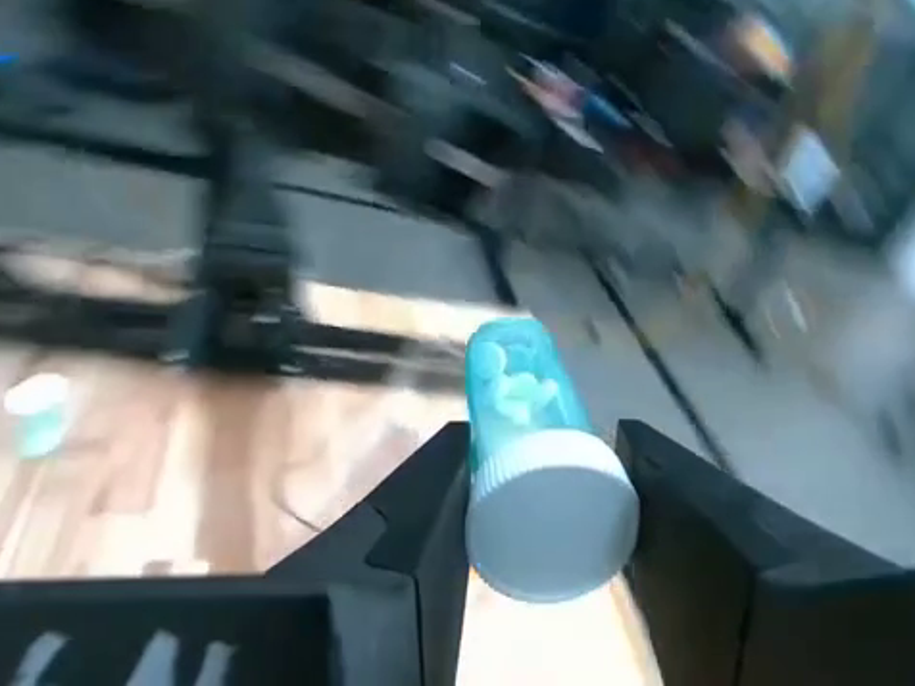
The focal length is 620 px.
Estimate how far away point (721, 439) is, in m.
2.382
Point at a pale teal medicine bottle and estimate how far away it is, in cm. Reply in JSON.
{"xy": [550, 531], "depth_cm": 8.7}
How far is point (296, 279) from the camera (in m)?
0.610
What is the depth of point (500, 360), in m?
0.121
